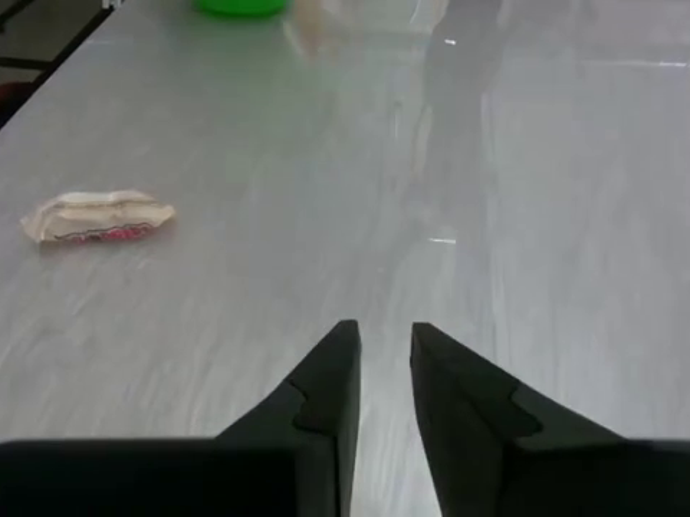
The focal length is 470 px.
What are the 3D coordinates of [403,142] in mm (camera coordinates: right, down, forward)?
(40, -79, 321)

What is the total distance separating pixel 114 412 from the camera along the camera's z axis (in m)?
0.206

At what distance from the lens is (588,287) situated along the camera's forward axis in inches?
9.75

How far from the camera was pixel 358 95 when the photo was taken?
354 millimetres

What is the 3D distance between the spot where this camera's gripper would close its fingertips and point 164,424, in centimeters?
14.0

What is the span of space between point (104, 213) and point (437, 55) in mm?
289

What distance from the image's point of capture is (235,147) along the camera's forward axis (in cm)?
31.7

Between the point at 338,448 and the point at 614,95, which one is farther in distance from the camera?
the point at 614,95

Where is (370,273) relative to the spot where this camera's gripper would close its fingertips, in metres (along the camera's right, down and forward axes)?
(0.003, -0.011, 0.144)

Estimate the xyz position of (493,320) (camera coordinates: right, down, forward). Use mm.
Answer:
(75, 32, 235)

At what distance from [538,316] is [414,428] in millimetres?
88

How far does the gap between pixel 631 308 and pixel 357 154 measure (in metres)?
0.185

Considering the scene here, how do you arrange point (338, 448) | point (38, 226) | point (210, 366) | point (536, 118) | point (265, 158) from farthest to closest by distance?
1. point (536, 118)
2. point (265, 158)
3. point (38, 226)
4. point (210, 366)
5. point (338, 448)

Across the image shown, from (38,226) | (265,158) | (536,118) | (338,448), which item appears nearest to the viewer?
(338,448)

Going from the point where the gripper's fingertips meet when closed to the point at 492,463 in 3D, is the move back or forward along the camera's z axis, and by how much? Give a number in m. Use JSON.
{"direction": "back", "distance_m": 0.046}

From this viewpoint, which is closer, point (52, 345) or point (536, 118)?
point (52, 345)

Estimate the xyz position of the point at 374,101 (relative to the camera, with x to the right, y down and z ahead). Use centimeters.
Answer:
(2.2, -11.8, 35.0)

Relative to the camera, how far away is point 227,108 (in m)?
0.345

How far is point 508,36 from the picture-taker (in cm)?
40.9

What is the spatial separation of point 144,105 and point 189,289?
0.583ft

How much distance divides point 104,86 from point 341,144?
197 mm

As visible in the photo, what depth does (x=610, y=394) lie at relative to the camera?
0.696 feet

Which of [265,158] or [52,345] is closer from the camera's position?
[52,345]

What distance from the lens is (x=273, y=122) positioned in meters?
0.334

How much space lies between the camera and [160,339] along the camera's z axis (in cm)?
22.8

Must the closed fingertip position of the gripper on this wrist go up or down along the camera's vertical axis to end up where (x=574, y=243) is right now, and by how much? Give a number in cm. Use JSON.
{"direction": "up", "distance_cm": 2.8}

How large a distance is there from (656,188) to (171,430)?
31.0cm
